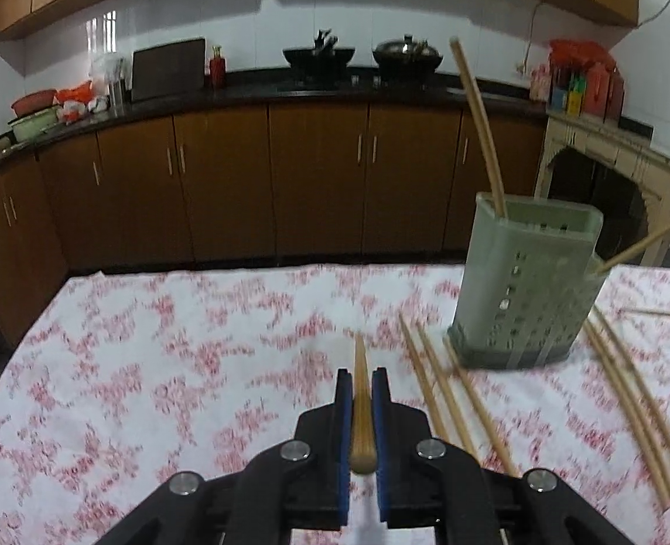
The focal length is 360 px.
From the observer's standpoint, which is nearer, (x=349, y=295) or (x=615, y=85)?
(x=349, y=295)

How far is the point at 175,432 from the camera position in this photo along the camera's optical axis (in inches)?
9.57

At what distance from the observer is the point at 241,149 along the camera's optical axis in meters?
1.323

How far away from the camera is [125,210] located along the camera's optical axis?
4.592ft

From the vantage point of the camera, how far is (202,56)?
5.011 feet

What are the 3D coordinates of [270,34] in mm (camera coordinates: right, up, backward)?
(-349, 1221, -1534)

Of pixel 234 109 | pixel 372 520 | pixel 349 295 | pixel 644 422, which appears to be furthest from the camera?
pixel 234 109

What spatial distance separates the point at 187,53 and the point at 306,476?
201.0cm

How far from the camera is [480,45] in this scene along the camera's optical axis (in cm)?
158.6

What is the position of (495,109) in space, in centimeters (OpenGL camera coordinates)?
(64.9, 68.7, -127.4)

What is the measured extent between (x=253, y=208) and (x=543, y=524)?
1.503 meters

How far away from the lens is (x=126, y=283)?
41.4 cm

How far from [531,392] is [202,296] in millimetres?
357

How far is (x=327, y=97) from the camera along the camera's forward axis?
1241 mm

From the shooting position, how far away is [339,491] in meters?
0.066

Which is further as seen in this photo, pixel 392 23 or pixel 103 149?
pixel 392 23

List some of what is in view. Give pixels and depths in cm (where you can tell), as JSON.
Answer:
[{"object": "pale green perforated utensil holder", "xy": [527, 291], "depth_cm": 25.5}, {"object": "floral tablecloth", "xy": [159, 379], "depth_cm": 28.8}, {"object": "wooden chopstick", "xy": [361, 408]}]

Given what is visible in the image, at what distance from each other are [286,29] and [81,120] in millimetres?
1132
